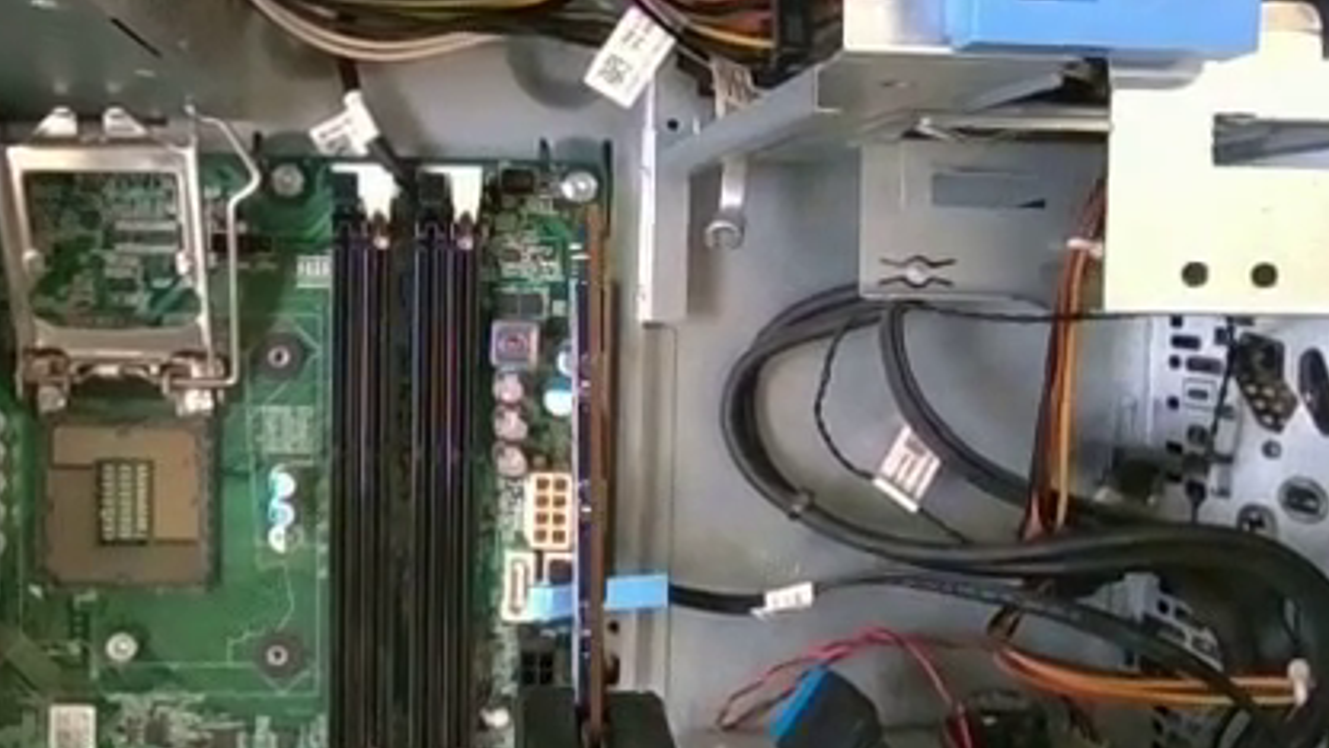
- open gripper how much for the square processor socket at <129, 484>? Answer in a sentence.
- A gripper closing on the square processor socket at <129, 484> needs an opening of about 0.041 m.
